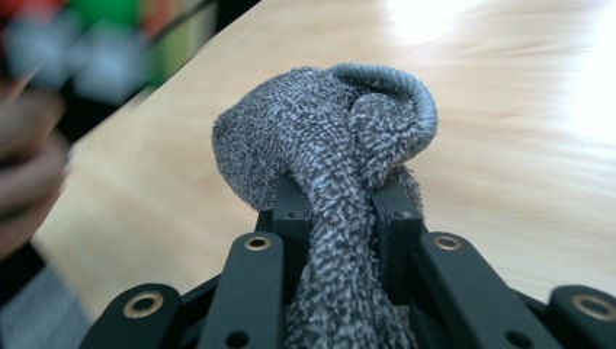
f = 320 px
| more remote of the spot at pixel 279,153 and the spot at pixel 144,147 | spot at pixel 144,147 |
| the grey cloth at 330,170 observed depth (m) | 0.082 |
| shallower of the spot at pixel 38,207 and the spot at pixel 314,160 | spot at pixel 314,160 |
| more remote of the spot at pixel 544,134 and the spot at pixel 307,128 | spot at pixel 544,134 |
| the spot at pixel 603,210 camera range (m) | 0.154 |
